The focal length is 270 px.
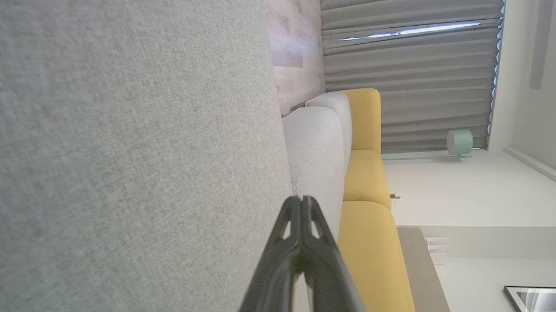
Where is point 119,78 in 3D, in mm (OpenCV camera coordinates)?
(-72, -35, 130)

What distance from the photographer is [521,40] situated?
2847mm

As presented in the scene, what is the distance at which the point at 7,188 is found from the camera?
3.47 inches

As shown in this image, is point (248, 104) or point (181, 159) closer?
point (181, 159)

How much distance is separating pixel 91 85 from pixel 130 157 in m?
0.034

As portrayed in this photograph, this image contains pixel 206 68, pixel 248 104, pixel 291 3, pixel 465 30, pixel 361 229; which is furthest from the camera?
pixel 465 30

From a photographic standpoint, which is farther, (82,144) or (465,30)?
(465,30)

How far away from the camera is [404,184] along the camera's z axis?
8.474ft

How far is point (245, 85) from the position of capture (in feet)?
0.844

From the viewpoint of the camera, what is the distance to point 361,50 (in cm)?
338.3

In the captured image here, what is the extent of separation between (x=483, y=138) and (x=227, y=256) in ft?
13.366

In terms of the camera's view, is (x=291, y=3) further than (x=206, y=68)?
Yes

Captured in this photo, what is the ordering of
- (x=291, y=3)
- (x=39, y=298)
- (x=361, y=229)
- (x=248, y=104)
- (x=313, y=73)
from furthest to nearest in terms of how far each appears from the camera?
(x=313, y=73) > (x=291, y=3) > (x=361, y=229) > (x=248, y=104) > (x=39, y=298)

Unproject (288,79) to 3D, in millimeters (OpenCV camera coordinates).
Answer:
(70, -505, 1826)

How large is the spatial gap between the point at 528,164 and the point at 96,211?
371.4 cm

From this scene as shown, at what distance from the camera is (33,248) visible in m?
0.093

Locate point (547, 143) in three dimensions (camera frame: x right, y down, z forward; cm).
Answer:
(275.3, -14.3, 248.4)

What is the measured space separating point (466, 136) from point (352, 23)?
1885 millimetres

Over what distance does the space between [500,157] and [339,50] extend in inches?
92.24

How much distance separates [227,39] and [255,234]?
171 mm

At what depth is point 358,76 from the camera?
347.0 cm

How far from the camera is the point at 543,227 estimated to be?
1.613m

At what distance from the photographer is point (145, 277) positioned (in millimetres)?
132
